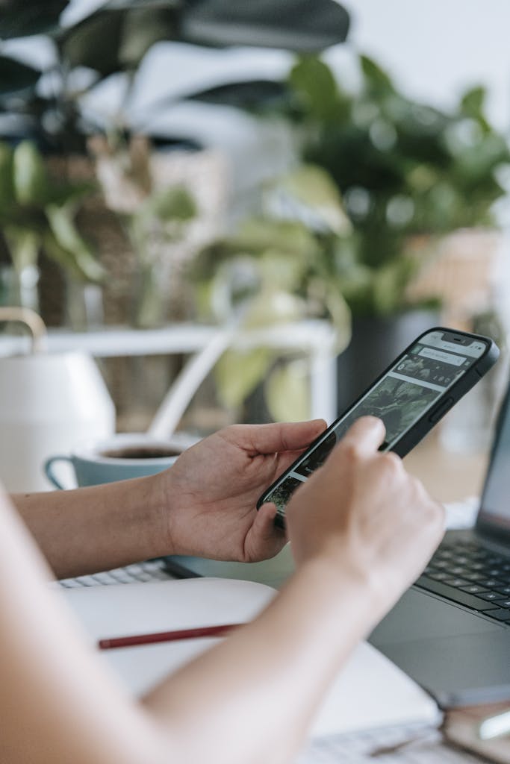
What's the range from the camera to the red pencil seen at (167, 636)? 29.6 inches
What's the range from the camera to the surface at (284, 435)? 35.8 inches
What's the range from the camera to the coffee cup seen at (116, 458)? 41.0 inches
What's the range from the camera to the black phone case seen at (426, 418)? 31.2 inches
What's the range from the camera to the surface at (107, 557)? 36.5 inches
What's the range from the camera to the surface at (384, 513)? 26.4 inches
